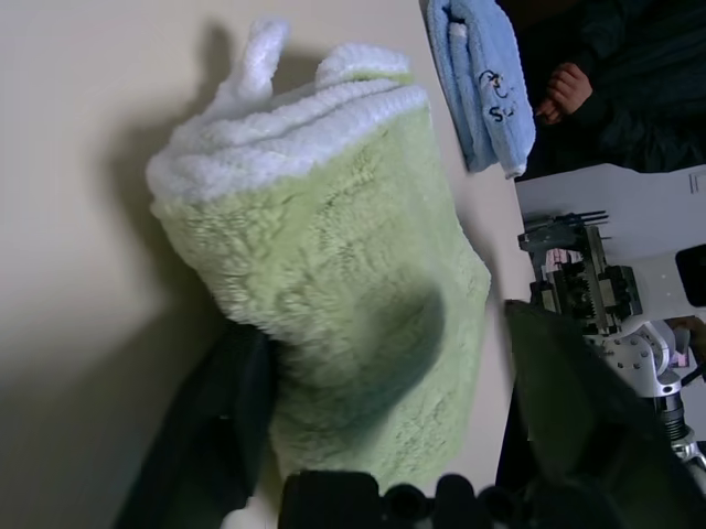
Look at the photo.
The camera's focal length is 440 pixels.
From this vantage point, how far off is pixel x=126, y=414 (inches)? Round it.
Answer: Approx. 4 in
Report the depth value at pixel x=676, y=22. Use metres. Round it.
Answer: Approx. 0.90 m
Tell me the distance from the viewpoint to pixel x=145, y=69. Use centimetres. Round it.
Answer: Approx. 11 cm
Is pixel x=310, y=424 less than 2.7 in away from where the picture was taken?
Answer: No
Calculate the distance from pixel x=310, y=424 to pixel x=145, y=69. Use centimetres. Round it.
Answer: Approx. 10 cm
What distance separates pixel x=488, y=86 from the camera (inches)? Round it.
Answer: Approx. 15 in
